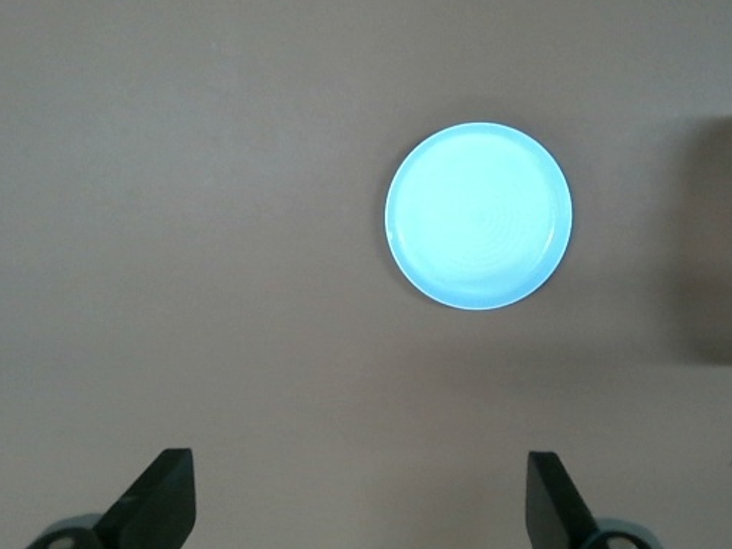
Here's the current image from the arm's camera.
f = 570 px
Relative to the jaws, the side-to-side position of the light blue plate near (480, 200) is 0.096 m right.
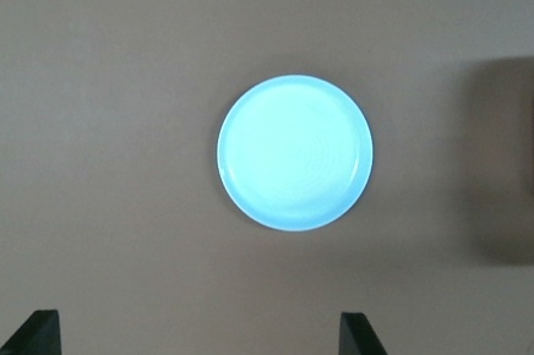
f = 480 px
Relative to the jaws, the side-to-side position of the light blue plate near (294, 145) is 0.089 m right.
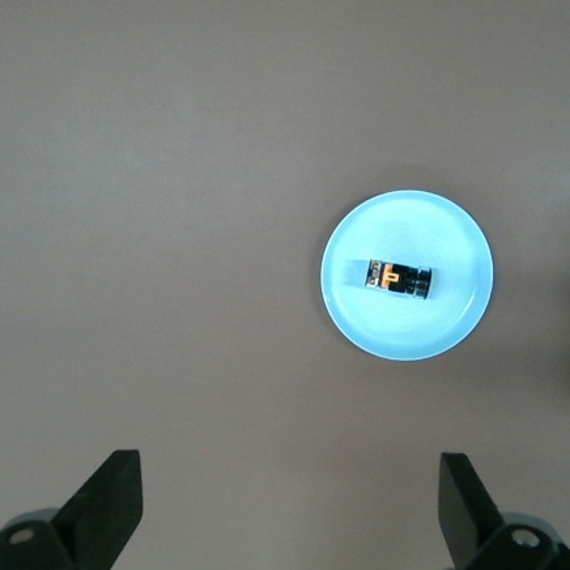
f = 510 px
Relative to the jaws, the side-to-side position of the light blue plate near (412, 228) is 0.109 m right.
